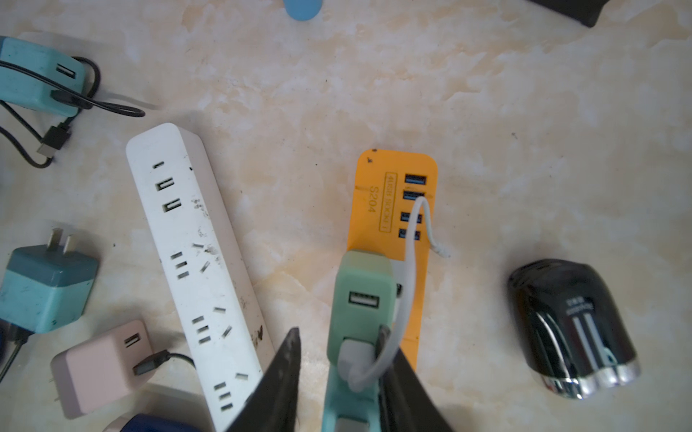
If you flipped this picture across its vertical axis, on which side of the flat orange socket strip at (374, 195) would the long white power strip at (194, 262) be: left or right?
Right
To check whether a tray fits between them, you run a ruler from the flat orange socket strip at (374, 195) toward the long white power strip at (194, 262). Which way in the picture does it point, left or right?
Left
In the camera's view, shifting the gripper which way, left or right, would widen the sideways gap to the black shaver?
Left
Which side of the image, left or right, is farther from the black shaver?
Left
